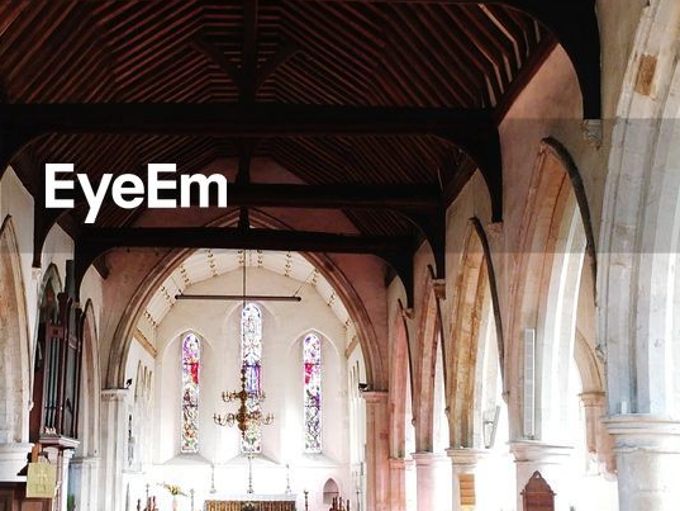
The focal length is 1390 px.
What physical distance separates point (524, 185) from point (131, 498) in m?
16.2

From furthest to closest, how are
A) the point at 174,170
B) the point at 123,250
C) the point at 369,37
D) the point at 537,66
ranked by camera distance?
the point at 123,250 → the point at 174,170 → the point at 369,37 → the point at 537,66

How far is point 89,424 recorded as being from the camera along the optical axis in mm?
20617

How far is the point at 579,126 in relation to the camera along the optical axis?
9074 mm

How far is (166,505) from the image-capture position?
2846cm

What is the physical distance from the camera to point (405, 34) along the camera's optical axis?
38.6ft

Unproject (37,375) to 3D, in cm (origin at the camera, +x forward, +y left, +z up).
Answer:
(1538, 337, -134)

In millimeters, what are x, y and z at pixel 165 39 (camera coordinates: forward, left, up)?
(13580, 1728, 2131)

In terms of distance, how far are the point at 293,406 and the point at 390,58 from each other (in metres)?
17.7

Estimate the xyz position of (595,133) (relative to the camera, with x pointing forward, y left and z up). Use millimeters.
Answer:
(8593, -1559, 747)

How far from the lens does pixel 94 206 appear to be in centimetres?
1641

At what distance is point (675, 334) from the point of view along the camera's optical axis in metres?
8.34

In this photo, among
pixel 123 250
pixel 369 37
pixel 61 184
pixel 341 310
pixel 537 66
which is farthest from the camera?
pixel 341 310

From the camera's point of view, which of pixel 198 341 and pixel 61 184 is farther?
pixel 198 341

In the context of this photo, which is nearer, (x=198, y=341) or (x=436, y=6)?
(x=436, y=6)

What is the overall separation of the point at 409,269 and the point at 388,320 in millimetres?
3068

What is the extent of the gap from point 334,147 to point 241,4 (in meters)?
4.59

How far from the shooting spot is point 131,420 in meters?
24.7

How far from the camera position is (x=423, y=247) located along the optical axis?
17.4 m

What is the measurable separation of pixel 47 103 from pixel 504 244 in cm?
417

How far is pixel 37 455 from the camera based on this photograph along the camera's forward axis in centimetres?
1549

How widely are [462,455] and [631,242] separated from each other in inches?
253

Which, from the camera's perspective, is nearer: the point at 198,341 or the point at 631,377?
the point at 631,377
